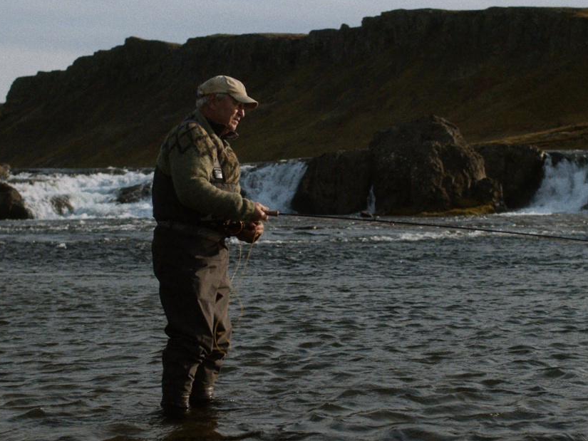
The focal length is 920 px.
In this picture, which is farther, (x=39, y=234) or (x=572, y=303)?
(x=39, y=234)

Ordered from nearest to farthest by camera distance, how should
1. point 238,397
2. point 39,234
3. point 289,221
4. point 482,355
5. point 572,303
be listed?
point 238,397, point 482,355, point 572,303, point 39,234, point 289,221

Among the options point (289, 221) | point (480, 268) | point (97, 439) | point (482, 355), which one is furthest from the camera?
point (289, 221)

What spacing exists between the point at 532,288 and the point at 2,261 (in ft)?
34.3

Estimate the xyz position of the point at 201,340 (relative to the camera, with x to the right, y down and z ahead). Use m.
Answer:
(-0.56, 0.73, 5.63)

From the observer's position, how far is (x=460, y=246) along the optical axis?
20767 mm

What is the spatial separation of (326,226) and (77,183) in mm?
23052

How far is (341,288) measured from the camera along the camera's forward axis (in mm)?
12545

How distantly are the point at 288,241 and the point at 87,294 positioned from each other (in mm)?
11321

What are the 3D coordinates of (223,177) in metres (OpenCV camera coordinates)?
(-0.44, -0.27, 5.73)

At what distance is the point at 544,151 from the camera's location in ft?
158

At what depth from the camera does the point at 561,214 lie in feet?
130

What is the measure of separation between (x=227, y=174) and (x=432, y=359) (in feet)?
8.13

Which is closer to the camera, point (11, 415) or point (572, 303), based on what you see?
point (11, 415)

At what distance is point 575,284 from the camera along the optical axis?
41.0ft

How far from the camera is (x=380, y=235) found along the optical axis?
25.2m

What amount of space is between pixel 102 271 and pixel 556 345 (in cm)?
945

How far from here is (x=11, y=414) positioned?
5654 millimetres

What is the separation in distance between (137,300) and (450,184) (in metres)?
32.2

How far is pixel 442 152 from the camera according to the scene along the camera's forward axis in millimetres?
42899

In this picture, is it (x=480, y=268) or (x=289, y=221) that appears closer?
(x=480, y=268)

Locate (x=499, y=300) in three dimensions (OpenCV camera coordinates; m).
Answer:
(2.45, 0.95, 10.95)

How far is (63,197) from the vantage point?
45.4m
